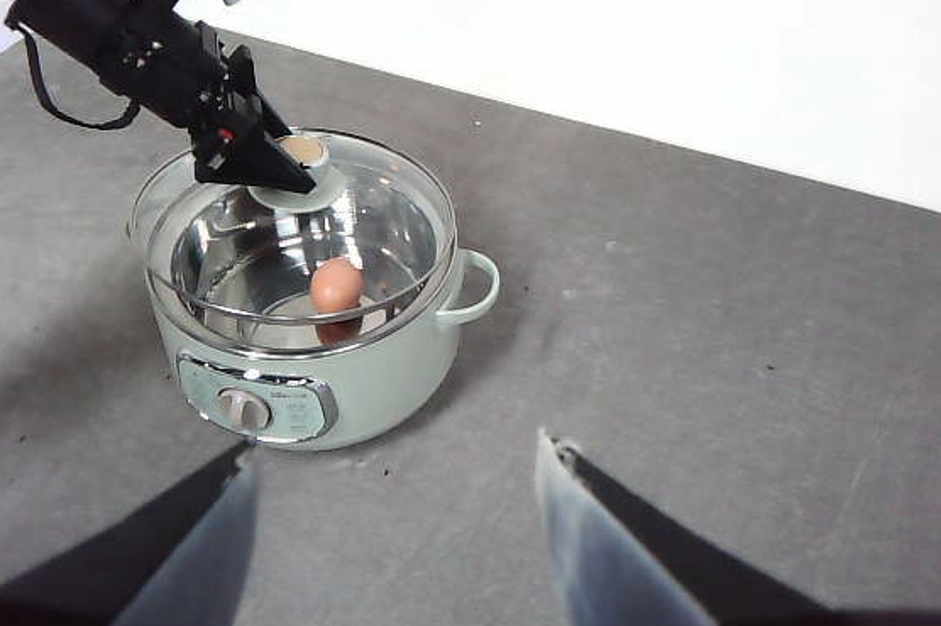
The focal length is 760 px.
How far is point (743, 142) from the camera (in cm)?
83.7
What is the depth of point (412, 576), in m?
0.542
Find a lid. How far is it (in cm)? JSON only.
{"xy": [300, 230], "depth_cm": 65.3}
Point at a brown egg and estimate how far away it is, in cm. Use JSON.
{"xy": [335, 285], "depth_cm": 62.1}
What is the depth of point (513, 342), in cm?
68.1
